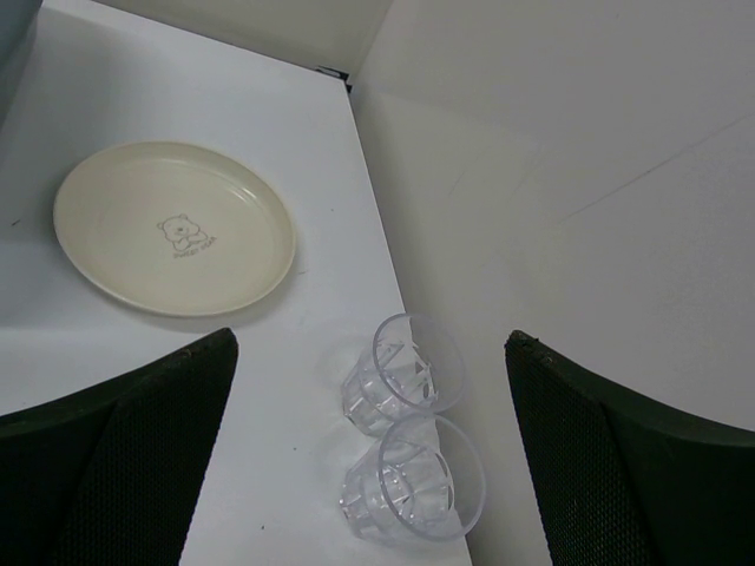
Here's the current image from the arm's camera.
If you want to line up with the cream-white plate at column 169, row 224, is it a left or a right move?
The cream-white plate at column 169, row 224? left.
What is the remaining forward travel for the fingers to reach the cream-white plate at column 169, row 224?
About 231 mm, forward only.
